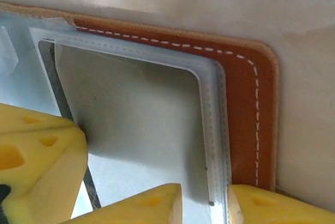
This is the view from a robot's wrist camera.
What lateral and vertical jog brings the TCP onto the line toward the credit card @ column 137, row 110 (centimeters)?
left: 1.9 cm, up: 2.3 cm
